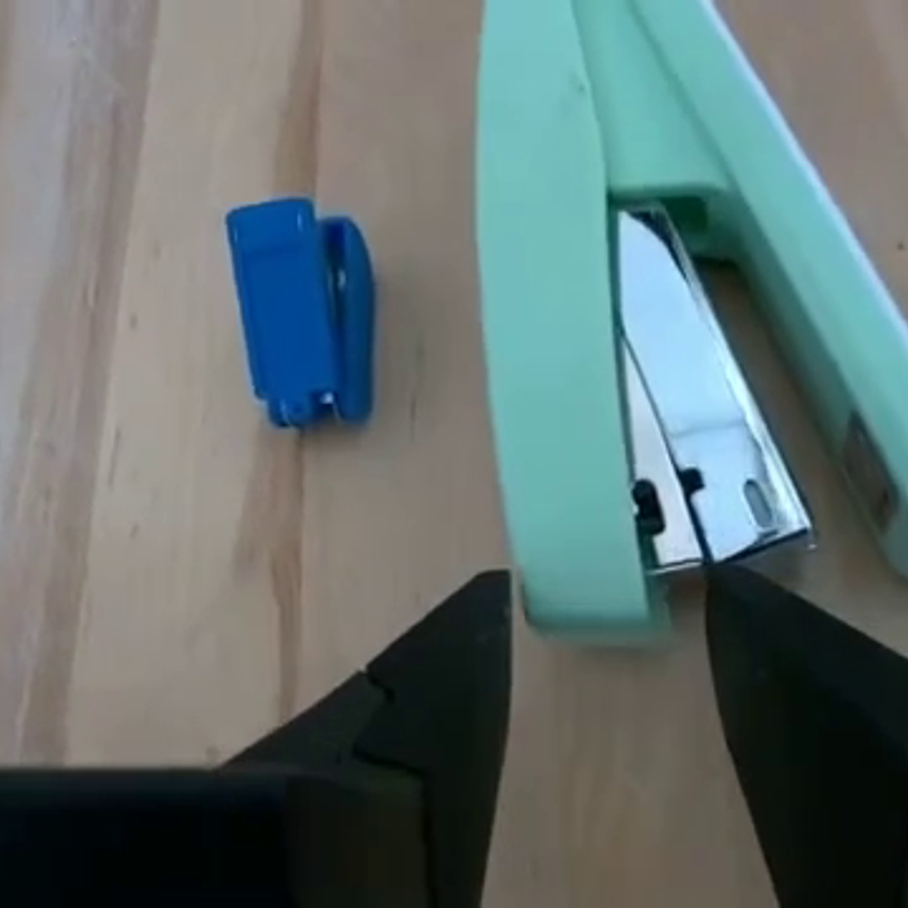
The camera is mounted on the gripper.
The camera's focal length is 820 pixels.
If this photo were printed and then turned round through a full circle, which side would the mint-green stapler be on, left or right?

right

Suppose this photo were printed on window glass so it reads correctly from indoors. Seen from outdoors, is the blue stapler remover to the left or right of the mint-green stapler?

right

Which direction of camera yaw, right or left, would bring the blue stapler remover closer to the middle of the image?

left

